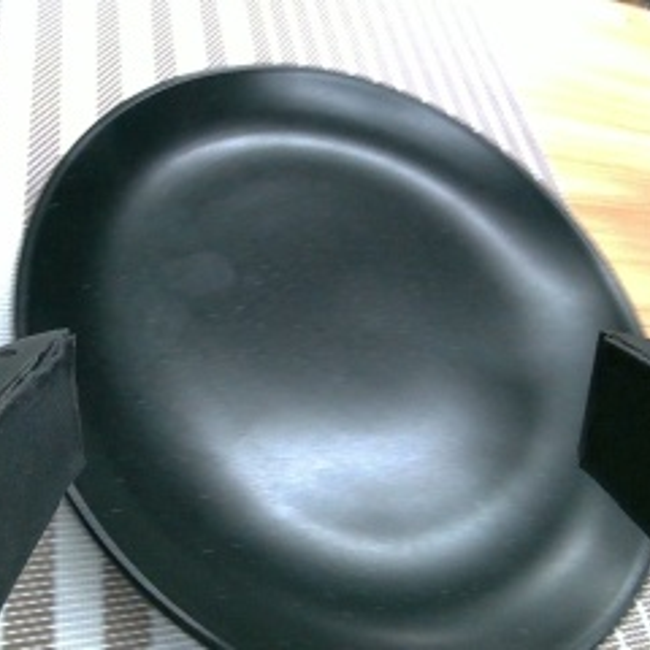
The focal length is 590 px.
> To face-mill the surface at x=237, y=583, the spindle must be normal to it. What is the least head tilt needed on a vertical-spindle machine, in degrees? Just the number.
40
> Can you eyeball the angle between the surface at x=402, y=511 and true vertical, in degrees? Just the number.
89
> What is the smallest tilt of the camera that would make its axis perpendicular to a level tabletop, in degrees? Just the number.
37
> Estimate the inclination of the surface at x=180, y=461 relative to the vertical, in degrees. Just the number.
69
